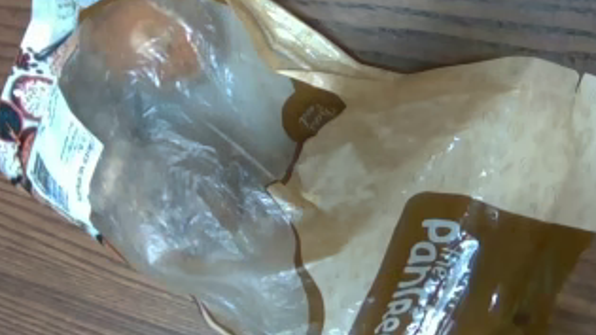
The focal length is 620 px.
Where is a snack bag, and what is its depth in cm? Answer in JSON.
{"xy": [366, 205], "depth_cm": 17.9}
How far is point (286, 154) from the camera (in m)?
0.200
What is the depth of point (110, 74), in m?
0.195
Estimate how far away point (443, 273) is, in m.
0.185
